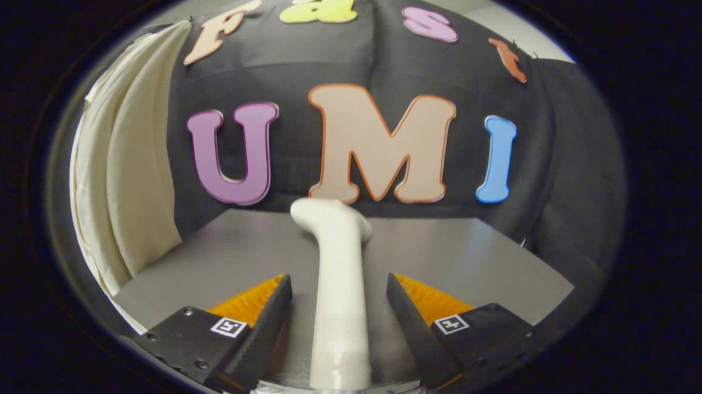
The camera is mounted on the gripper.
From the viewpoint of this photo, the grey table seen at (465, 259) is 20.2 cm away.
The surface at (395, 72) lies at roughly 38.5 cm from the camera.
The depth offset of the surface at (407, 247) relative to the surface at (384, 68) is -13.6 cm.
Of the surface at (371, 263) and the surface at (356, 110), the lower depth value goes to the surface at (371, 263).
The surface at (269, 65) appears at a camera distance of 34.6 cm.
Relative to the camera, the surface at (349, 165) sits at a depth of 45.2 cm.
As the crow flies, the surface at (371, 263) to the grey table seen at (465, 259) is 12.0 cm.
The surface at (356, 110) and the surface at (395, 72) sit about 16.2 cm from each other.
